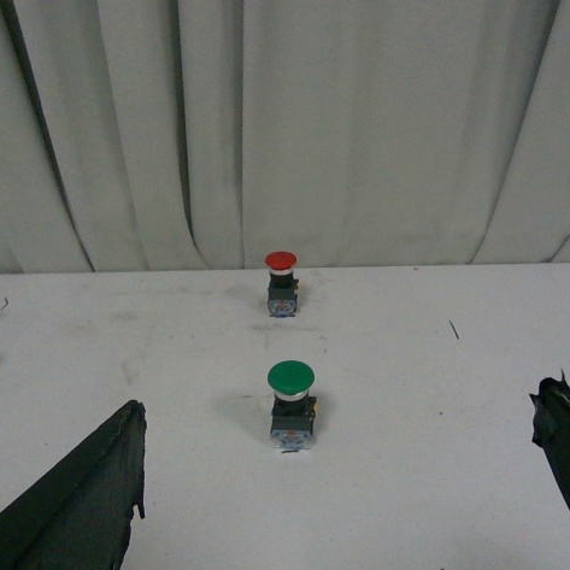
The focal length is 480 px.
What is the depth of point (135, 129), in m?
0.580
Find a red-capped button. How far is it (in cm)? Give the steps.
Location: (280, 259)
Opposite edges: (265, 260), (295, 260)
Apparent size = 295 - 265 = 30 px
Actual size: about 3.6 cm
Distance = focal length * actual size / apparent size = 480 * 3.6 / 30 = 57.6 cm
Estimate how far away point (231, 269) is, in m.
0.722
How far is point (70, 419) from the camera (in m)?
0.468
